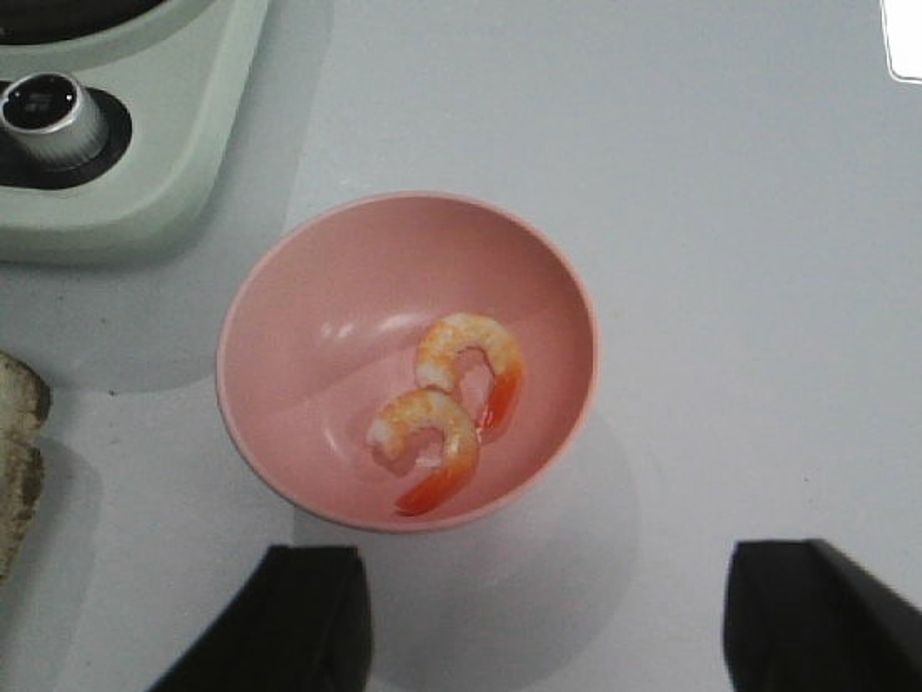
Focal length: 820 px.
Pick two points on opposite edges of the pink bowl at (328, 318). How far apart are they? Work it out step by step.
True size: about 13.2 cm
Edge pixels: (217, 361), (597, 361)
Size in the image = 597 - 217 = 380 px
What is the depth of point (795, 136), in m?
0.412
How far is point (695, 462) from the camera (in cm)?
33.8
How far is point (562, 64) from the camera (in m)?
0.430
